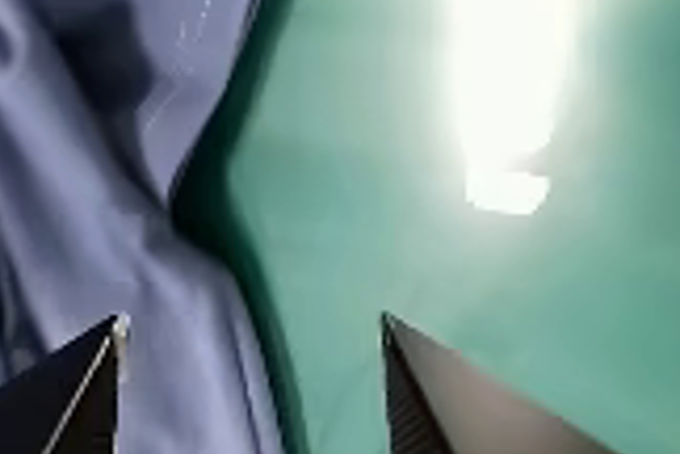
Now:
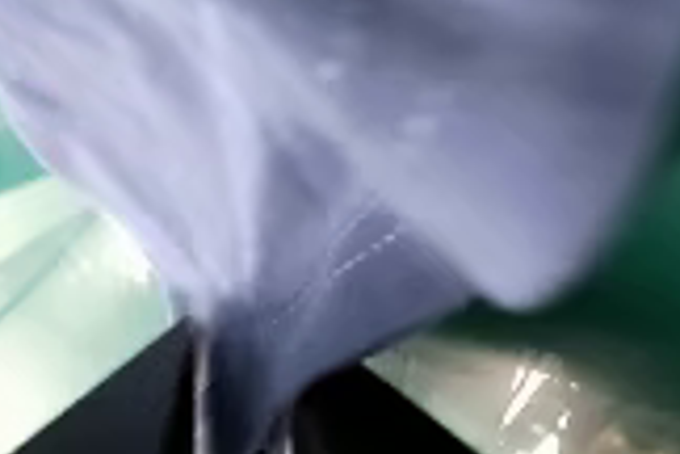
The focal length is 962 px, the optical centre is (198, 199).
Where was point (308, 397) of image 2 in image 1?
on the gripper
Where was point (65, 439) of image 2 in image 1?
on the gripper
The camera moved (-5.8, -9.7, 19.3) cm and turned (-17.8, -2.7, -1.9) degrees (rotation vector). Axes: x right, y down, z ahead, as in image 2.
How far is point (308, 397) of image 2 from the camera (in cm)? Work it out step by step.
Same point in image 1: it moves with the camera, so can't triangulate
Depth by eye ≈ 13.6 cm
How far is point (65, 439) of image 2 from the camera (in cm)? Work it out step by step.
Same point in image 1: it moves with the camera, so can't triangulate
Depth by eye ≈ 11.8 cm
